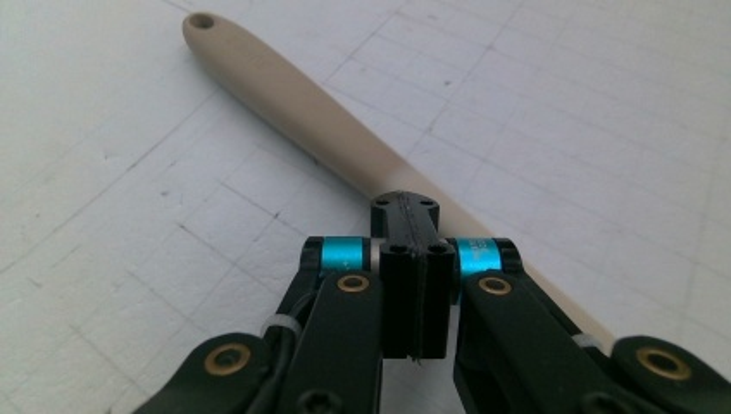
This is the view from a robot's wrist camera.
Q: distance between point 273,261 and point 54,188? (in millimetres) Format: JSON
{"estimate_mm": 84}
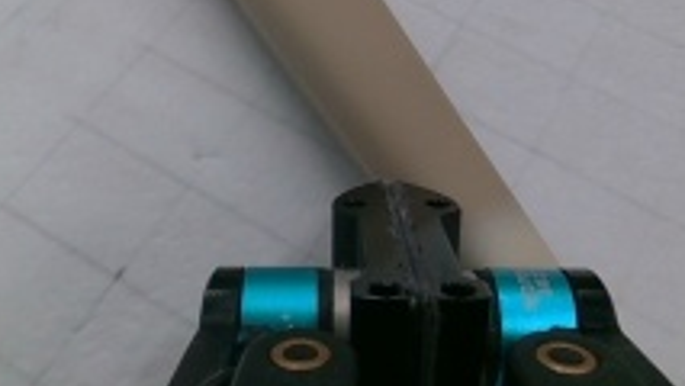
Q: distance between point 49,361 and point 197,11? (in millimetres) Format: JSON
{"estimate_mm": 72}
